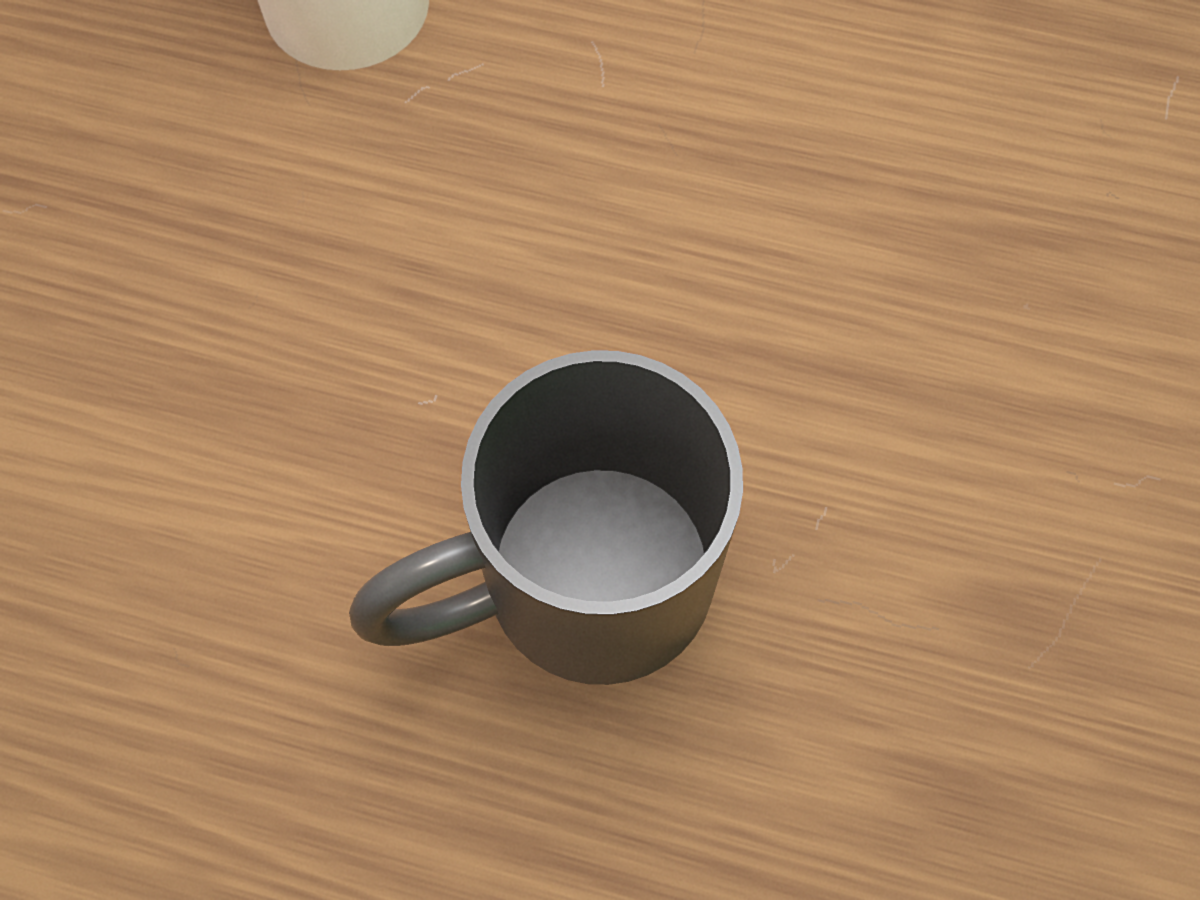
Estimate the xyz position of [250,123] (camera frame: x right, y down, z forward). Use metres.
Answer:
(-0.122, -0.114, 0.445)

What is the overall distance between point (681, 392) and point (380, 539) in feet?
0.386

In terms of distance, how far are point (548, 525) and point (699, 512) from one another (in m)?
0.047

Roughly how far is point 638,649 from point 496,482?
0.195 feet

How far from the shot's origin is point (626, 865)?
0.352 m

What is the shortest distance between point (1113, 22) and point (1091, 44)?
0.045 ft

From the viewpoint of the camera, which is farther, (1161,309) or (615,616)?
(1161,309)

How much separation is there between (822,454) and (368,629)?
15.5 cm

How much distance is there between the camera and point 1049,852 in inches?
13.94

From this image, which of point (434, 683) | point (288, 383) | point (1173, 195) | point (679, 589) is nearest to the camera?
point (679, 589)

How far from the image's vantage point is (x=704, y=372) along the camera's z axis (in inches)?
16.11

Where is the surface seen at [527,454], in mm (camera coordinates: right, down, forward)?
(-20, 1, 358)

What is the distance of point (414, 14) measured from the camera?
0.451 meters

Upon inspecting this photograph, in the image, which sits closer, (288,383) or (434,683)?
(434,683)

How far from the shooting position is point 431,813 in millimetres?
358

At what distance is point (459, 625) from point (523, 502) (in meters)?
0.048

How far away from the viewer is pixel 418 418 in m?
0.403

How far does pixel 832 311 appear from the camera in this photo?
0.418 metres

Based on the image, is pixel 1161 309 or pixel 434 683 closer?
pixel 434 683

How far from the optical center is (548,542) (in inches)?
15.09

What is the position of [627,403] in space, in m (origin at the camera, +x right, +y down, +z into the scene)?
(0.007, -0.013, 0.343)

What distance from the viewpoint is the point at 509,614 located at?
1.105ft

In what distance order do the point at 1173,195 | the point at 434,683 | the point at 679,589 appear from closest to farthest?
the point at 679,589 → the point at 434,683 → the point at 1173,195
